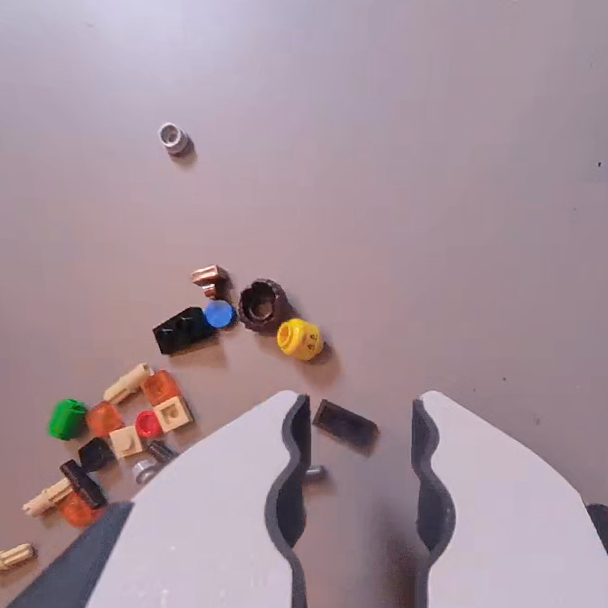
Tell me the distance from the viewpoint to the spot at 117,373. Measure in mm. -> 185
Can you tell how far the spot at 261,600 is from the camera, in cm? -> 7.2
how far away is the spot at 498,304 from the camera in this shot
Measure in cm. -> 16.5
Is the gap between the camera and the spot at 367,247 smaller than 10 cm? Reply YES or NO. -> NO
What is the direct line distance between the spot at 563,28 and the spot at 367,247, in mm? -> 75
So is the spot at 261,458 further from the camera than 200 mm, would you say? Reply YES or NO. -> NO
